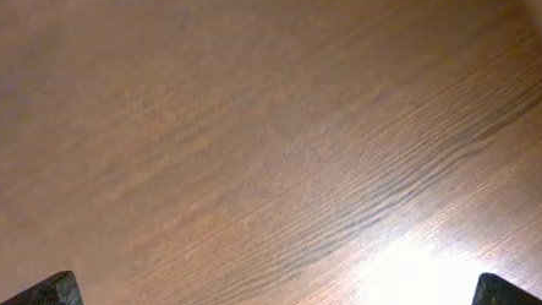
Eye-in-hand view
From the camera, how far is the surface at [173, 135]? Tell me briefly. Roughly 319mm from the viewpoint.
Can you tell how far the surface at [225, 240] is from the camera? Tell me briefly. It's roughly 325mm from the lens.
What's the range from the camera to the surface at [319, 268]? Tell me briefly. Looks like 335mm.
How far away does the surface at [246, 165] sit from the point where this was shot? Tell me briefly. I'd say 326mm.
